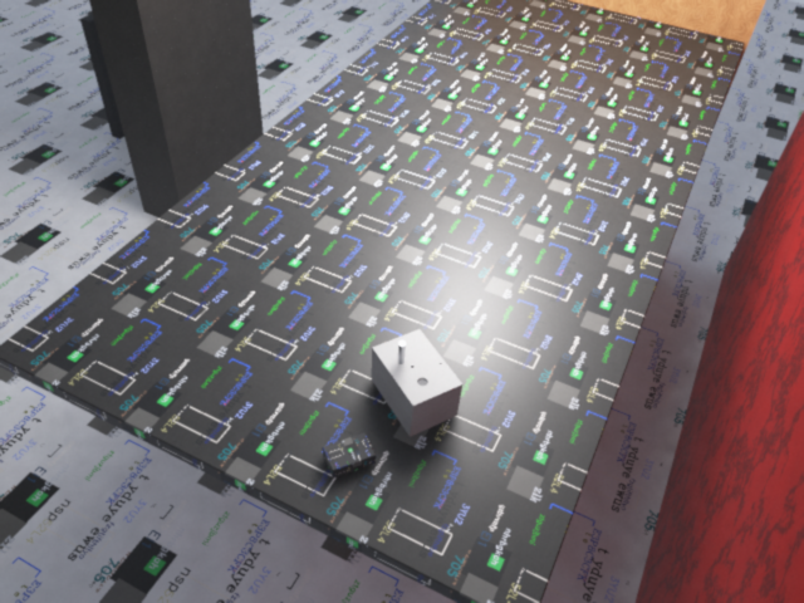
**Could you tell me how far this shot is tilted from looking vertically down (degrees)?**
45

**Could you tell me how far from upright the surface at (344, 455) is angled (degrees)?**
90

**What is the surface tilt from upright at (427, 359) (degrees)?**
90

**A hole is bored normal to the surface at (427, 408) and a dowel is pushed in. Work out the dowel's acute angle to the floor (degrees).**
0

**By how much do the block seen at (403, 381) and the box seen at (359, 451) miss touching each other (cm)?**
6

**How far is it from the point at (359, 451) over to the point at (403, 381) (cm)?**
12

